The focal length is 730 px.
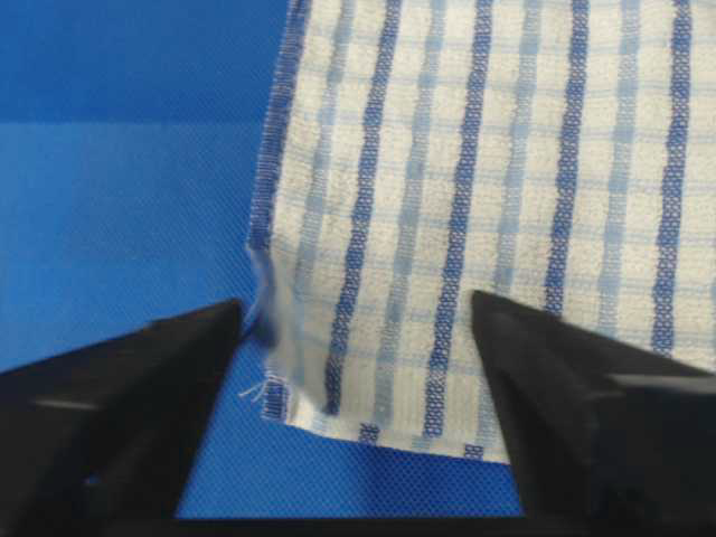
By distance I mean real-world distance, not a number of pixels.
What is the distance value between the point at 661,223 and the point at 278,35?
12.0 cm

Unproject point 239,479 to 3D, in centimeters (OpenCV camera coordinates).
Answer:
(-3.0, 5.3, 19.2)

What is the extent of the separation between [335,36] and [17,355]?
129 millimetres

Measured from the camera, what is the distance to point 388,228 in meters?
0.194

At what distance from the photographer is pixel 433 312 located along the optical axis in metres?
0.189

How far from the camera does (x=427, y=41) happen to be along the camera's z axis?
0.670 feet

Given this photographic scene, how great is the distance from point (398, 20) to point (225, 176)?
6.6 centimetres

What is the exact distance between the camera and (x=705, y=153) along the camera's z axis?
0.609 feet

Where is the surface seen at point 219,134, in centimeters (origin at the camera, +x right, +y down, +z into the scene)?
(-3.9, -4.2, 21.3)

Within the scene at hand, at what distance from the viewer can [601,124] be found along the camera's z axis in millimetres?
192

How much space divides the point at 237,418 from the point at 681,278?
4.71 inches

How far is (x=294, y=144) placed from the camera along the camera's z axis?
200 millimetres

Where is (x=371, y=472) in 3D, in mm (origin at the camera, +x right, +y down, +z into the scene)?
(5, 50, 186)

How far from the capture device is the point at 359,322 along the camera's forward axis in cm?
19.1

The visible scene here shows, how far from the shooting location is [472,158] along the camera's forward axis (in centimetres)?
19.5

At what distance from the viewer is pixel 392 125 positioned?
7.88 inches

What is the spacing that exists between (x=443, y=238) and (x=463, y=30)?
6.0cm
